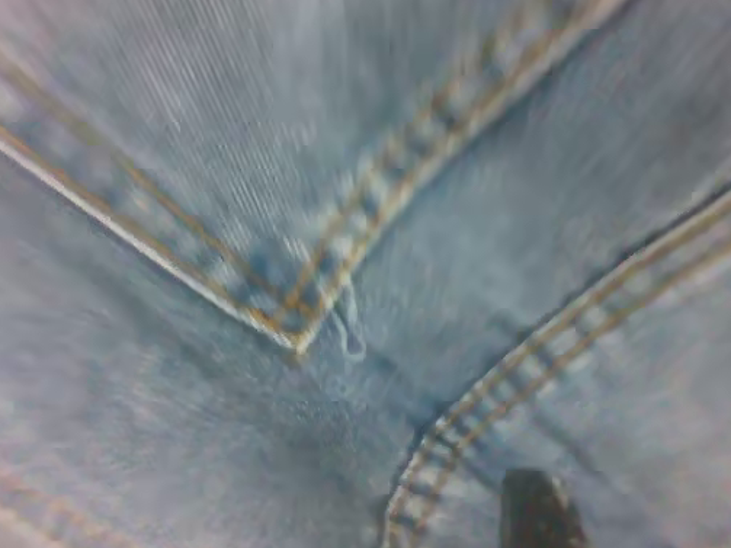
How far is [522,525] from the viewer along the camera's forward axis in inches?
4.15

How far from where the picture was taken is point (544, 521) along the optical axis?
0.347ft

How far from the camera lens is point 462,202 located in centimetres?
15.8

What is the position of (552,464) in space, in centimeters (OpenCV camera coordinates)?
(3.7, 3.7, 17.3)

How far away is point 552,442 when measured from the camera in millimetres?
171

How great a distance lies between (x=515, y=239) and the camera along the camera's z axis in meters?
0.160

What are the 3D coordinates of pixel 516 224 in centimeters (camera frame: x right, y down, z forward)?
(2.7, -0.9, 16.0)

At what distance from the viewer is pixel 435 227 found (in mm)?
159

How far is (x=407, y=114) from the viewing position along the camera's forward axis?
153 millimetres

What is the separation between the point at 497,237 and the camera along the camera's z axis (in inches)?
6.31

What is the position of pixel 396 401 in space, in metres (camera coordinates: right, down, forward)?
(0.006, 0.025, 0.172)

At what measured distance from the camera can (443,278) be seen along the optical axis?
0.163 metres
